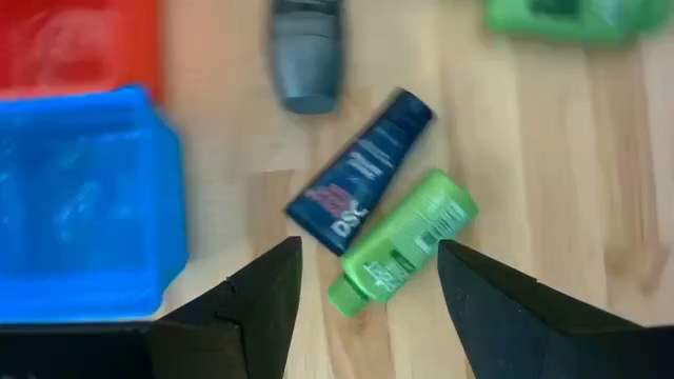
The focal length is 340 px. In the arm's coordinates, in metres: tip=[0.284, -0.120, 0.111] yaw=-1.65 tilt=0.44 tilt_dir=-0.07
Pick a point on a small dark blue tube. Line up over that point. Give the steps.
Small dark blue tube: pixel (331, 208)
Going straight down, the gripper lands at: (358, 239)
Offset right in the image ≈ -0.018 m
Offset up in the image ≈ 0.020 m
Image right, in the arm's axes = (cos(yaw), sin(yaw)) = (cos(-1.65), sin(-1.65)) = (-0.079, -0.997)
Image up, in the arm's axes = (-sin(yaw), cos(yaw)) = (0.997, -0.079)
Move = offset right × image right + offset up × image up = -0.018 × (-0.079, -0.997) + 0.020 × (0.997, -0.079) = (0.021, 0.016) m
Goal = tip + move = (0.284, -0.120) + (0.021, 0.016) = (0.305, -0.104) m
Length of the move = √(0.021² + 0.016²) = 0.026 m
Lined up already (within 0.02 m)? 0.026 ≥ 0.02, so no
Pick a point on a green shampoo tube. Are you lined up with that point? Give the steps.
Green shampoo tube: pixel (436, 211)
Going straight down, the gripper lands at: (358, 239)
Offset right in the image ≈ 0.045 m
Offset up in the image ≈ 0.017 m
Image right, in the arm's axes = (cos(yaw), sin(yaw)) = (cos(-1.65), sin(-1.65)) = (-0.079, -0.997)
Image up, in the arm's axes = (-sin(yaw), cos(yaw)) = (0.997, -0.079)
Move = offset right × image right + offset up × image up = 0.045 × (-0.079, -0.997) + 0.017 × (0.997, -0.079) = (0.013, -0.046) m
Goal = tip + move = (0.284, -0.120) + (0.013, -0.046) = (0.297, -0.166) m
Length of the move = √(0.013² + (-0.046)²) = 0.048 m
Lined up (within 0.02 m)? 0.048 ≥ 0.02, so no
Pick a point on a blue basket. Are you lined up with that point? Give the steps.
Blue basket: pixel (95, 245)
Going straight down, the gripper lands at: (358, 239)
Offset right in the image ≈ -0.188 m
Offset up in the image ≈ -0.005 m
Image right, in the arm's axes = (cos(yaw), sin(yaw)) = (cos(-1.65), sin(-1.65)) = (-0.079, -0.997)
Image up, in the arm's axes = (-sin(yaw), cos(yaw)) = (0.997, -0.079)
Move = offset right × image right + offset up × image up = -0.188 × (-0.079, -0.997) + (-0.005) × (0.997, -0.079) = (0.010, 0.188) m
Goal = tip + move = (0.284, -0.120) + (0.010, 0.188) = (0.294, 0.068) m
Length of the move = √(0.010² + 0.188²) = 0.188 m
Lined up (within 0.02 m)? 0.188 ≥ 0.02, so no
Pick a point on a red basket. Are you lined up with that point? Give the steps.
Red basket: pixel (78, 43)
Going straight down, the gripper lands at: (358, 239)
Offset right in the image ≈ -0.196 m
Offset up in the image ≈ 0.138 m
Image right, in the arm's axes = (cos(yaw), sin(yaw)) = (cos(-1.65), sin(-1.65)) = (-0.079, -0.997)
Image up, in the arm's axes = (-sin(yaw), cos(yaw)) = (0.997, -0.079)
Move = offset right × image right + offset up × image up = -0.196 × (-0.079, -0.997) + 0.138 × (0.997, -0.079) = (0.153, 0.185) m
Goal = tip + move = (0.284, -0.120) + (0.153, 0.185) = (0.437, 0.065) m
Length of the move = √(0.153² + 0.185²) = 0.240 m
Lined up (within 0.02 m)? 0.240 ≥ 0.02, so no
